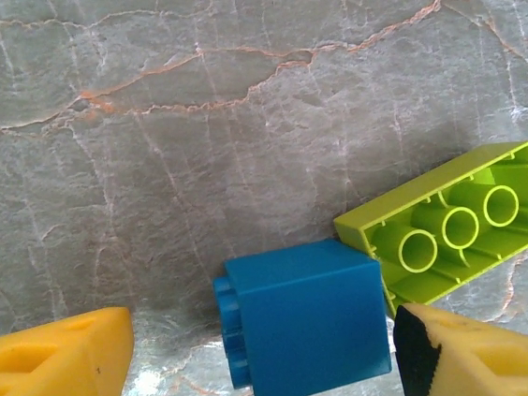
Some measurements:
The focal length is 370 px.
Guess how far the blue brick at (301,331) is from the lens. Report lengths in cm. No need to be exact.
9 cm
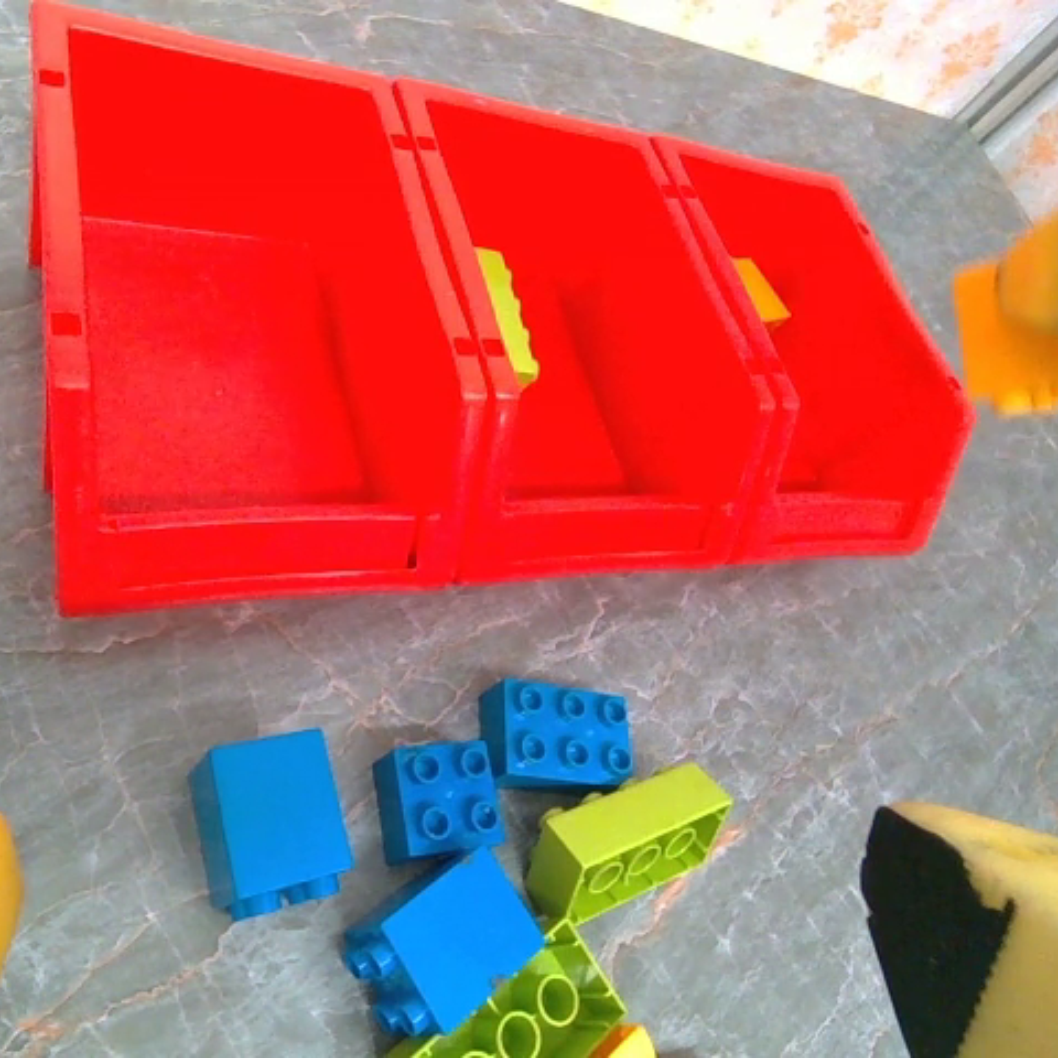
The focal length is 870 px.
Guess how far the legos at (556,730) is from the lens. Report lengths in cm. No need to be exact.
29 cm
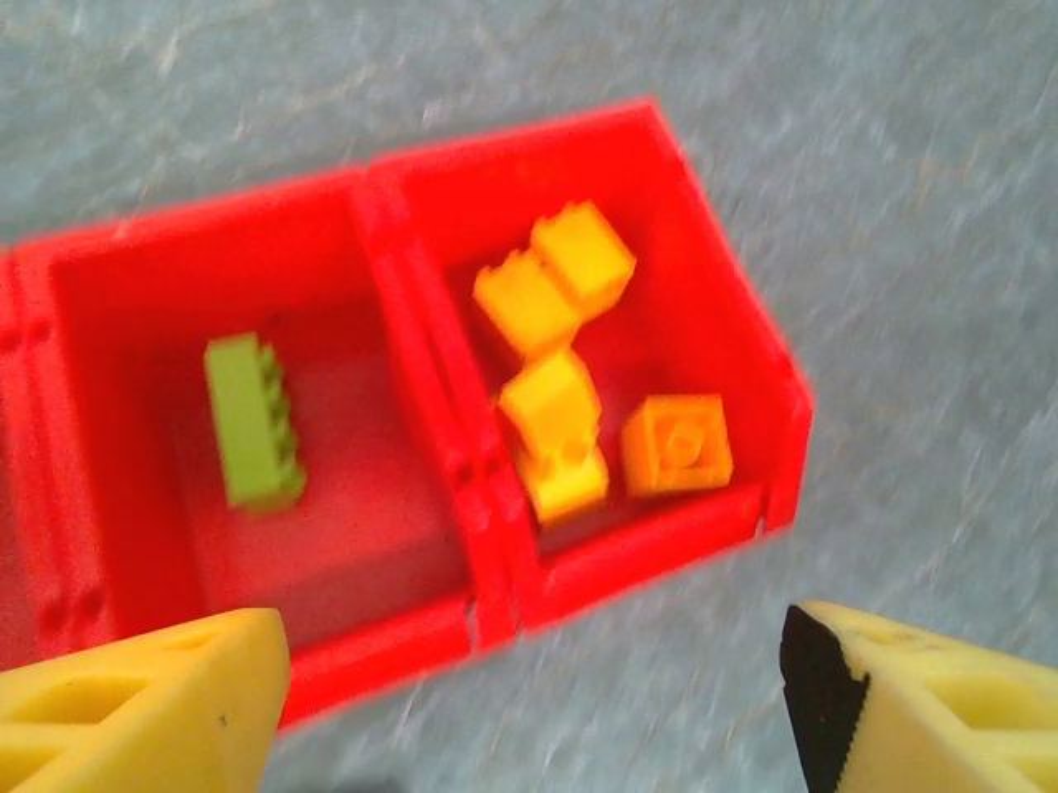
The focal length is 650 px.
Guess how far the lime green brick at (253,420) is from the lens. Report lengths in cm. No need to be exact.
25 cm
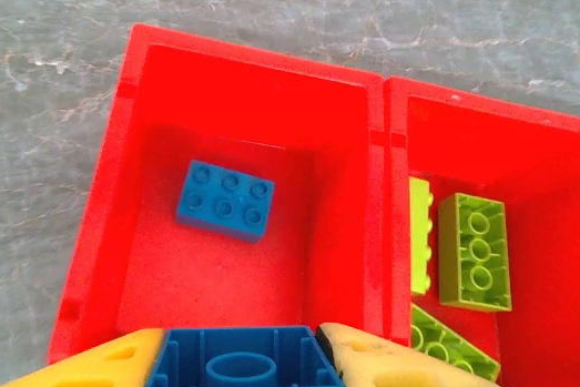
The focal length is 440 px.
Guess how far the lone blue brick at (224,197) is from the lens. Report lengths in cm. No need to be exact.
23 cm
